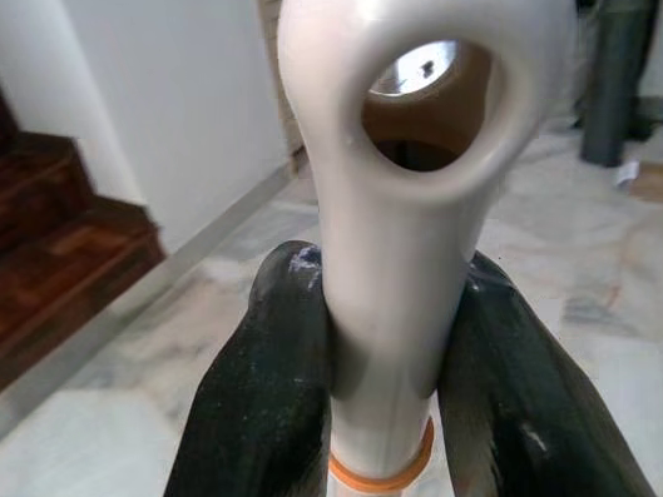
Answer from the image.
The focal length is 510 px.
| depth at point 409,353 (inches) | 3.0 |
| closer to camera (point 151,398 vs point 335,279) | point 335,279 |
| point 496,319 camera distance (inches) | 2.8 |
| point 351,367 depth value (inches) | 3.2 |
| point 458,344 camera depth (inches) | 3.0 |
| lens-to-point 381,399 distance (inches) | 3.4 |
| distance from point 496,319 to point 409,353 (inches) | 0.5 |
